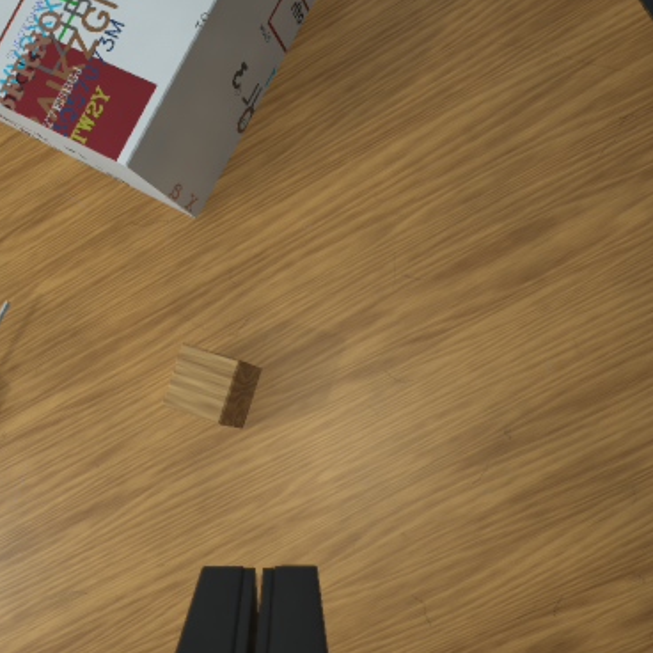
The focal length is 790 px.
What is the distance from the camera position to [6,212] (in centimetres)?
44.0

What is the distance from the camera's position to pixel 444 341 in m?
0.364

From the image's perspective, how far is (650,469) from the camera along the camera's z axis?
0.331m

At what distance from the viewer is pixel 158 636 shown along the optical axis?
37.4cm

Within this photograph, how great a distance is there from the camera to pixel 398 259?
377 millimetres

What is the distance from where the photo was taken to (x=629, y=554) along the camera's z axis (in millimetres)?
327

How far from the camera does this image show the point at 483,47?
1.262ft

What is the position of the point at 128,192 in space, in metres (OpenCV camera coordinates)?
(-0.106, -0.071, 0.422)

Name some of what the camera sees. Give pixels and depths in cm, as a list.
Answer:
- box (130,4): 35.3 cm
- cube (212,385): 35.7 cm

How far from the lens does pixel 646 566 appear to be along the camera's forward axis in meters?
0.325
